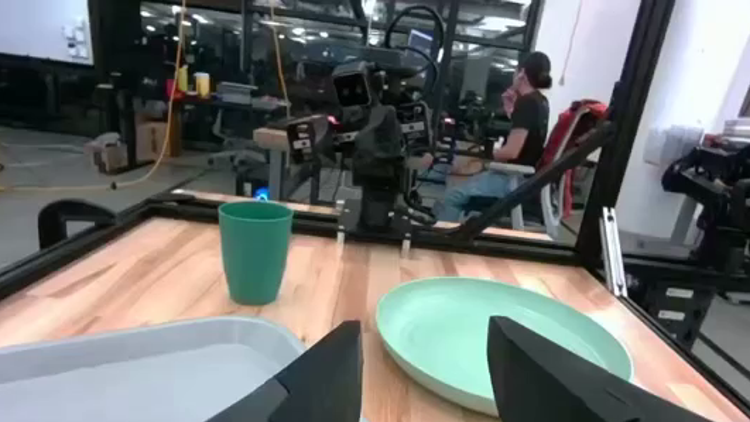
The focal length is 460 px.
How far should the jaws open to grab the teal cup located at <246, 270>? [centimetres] ~6.7 centimetres
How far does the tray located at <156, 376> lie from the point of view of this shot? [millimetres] ~370 millimetres
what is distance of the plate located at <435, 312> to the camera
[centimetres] ~52.4 centimetres
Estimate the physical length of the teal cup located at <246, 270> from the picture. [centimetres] ~11.6 centimetres
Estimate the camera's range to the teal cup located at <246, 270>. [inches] ~19.0 inches
